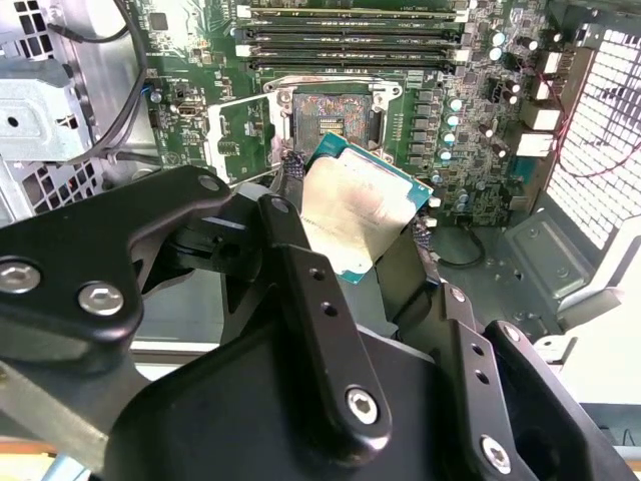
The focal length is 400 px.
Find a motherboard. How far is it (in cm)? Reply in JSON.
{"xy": [422, 82], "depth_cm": 29.1}
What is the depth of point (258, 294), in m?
0.093
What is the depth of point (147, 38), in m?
0.278
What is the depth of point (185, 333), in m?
0.246
